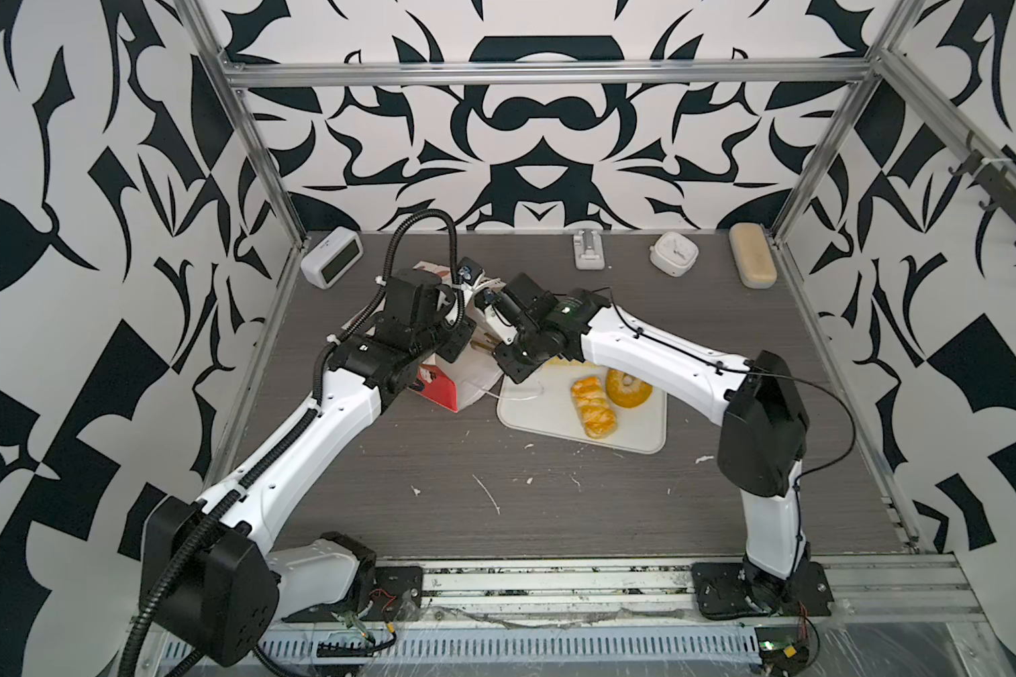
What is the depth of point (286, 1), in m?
0.87
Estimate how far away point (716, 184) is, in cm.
118.0
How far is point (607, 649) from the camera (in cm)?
71.2
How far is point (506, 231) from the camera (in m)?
1.27
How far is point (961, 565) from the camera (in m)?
0.77
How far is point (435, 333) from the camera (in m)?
0.68
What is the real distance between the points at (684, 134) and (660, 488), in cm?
70.6
